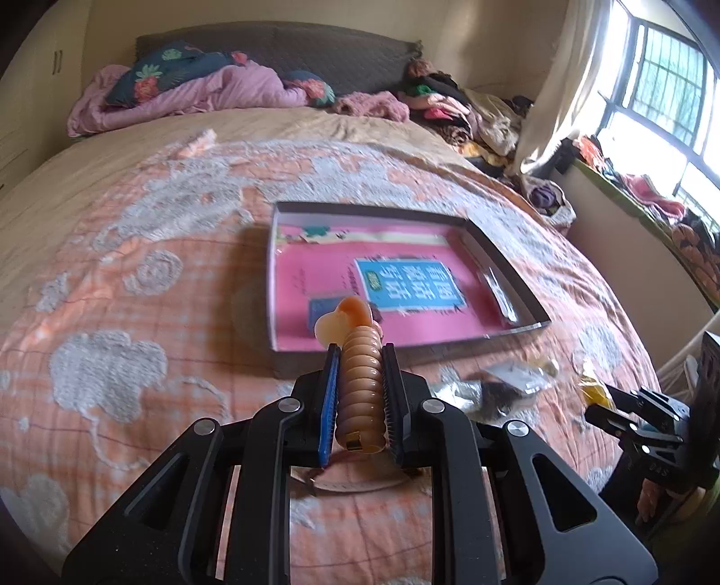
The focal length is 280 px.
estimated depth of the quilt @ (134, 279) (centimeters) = 23.9
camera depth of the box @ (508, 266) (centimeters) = 34.3
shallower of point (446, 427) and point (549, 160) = point (446, 427)
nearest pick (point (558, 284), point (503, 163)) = point (558, 284)
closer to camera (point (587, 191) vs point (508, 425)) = point (508, 425)
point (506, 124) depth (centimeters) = 138.7
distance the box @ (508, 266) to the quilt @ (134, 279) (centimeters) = 47.3
